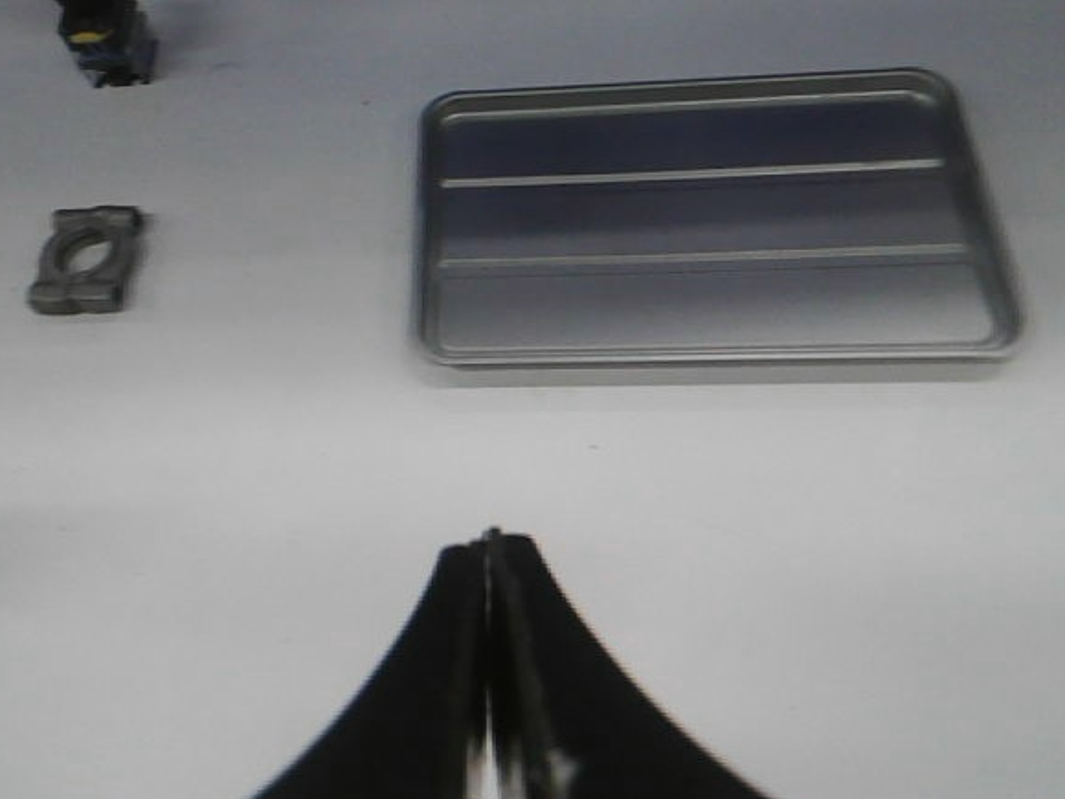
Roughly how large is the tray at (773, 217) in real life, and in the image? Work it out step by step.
Physical span ~ 22.7 cm
Opposite edges: (421, 222), (990, 213)
Span in pixels = sqrt((990 - 421)**2 + (222 - 213)**2) = 569 px
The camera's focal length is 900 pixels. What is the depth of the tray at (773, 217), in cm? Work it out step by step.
Distance from the camera = focal length * physical span / span in pixels = 900 * 22.7 / 569 = 35.9 cm
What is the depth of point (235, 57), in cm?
44.6
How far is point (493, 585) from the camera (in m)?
0.099
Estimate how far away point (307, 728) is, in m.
0.293
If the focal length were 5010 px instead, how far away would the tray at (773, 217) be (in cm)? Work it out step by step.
Distance from the camera = focal length * physical span / span in pixels = 5010 * 22.7 / 569 = 199.9 cm
